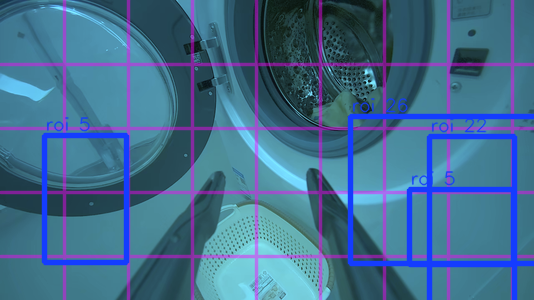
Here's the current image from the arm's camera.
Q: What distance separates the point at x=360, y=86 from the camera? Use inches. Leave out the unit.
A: 23.5
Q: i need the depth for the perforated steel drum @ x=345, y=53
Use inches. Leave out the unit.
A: 23.2
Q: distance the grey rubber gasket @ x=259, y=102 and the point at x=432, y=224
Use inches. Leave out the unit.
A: 13.2
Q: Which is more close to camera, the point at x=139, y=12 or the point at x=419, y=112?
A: point at x=419, y=112
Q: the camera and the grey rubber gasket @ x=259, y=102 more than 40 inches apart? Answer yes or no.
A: no
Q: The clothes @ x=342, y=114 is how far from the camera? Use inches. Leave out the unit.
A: 17.6
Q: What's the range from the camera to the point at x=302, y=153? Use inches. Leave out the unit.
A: 15.4
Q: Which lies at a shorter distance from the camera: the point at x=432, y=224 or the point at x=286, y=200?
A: point at x=432, y=224
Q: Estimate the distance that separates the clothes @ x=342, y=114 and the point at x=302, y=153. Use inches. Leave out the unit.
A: 5.4
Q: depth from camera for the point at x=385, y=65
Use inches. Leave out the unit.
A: 21.0
